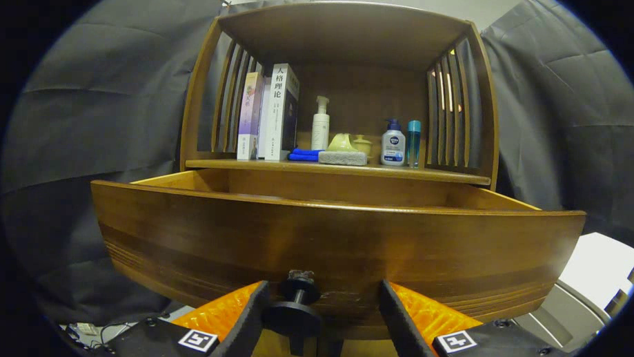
d(the pump bottle at (320, 123), the dark knob at (294, 309)): 52.8 cm
Euclidean distance the worktop at (436, 175) to the cabinet at (343, 43): 47.6 cm
estimated depth of the cabinet at (343, 43): 50.9 cm
more remote of the point at (468, 141) and the dark knob at (294, 309): the point at (468, 141)
range offset the sponge at (342, 157) behind the point at (486, 251): 21.9 cm
